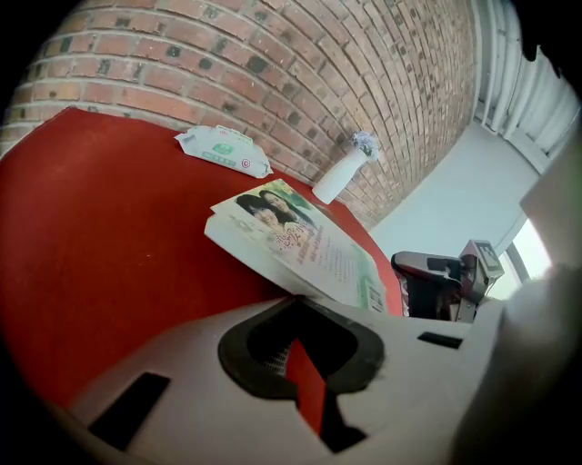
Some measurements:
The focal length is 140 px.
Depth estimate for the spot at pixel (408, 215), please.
~1251 mm
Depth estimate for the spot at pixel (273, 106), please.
~296 mm
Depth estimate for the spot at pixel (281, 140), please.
~386 mm
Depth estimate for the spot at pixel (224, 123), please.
~283 mm
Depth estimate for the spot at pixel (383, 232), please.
~1444 mm
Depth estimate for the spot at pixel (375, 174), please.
~716 mm
